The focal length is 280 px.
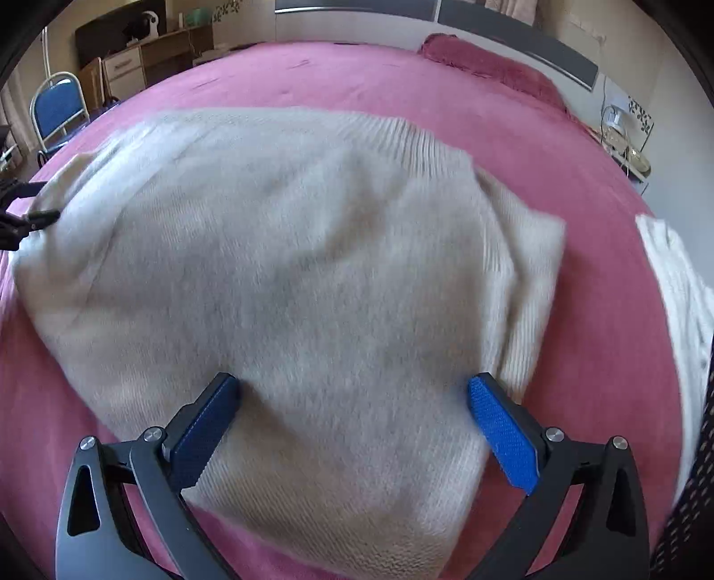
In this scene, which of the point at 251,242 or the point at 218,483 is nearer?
the point at 218,483

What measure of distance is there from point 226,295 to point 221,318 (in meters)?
0.011

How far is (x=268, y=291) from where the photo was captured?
0.121 m

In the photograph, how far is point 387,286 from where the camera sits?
12.1cm

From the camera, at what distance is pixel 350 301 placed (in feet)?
0.387

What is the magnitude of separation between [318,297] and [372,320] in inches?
1.00

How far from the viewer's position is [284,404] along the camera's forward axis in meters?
0.103

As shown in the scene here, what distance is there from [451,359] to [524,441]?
0.051m

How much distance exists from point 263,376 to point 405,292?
2.78 inches

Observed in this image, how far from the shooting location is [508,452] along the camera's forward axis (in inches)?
2.72

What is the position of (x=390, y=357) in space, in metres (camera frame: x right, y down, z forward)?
(0.016, 0.024, 0.109)

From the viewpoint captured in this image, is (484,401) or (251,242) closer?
(484,401)

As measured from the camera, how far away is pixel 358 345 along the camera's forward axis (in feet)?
0.364

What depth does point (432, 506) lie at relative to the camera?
86 mm

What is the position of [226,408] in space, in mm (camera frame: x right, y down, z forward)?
(-48, 43, 93)

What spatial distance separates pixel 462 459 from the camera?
0.305ft
